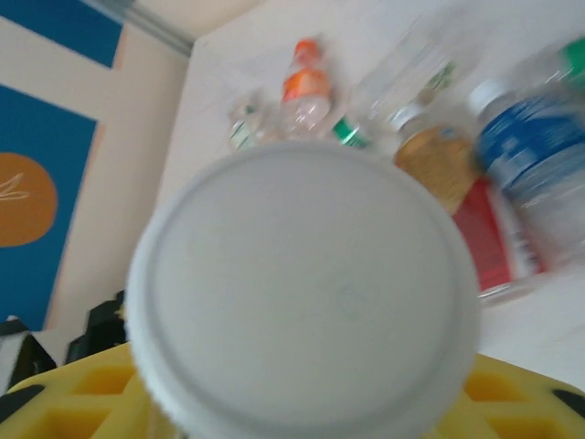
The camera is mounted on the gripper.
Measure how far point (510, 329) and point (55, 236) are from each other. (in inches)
28.2 inches
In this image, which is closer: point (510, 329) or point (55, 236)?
point (510, 329)
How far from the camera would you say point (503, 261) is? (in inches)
9.1 inches
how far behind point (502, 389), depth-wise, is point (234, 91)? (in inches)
22.0 inches
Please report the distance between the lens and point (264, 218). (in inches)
2.4 inches
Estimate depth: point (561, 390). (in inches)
2.5 inches
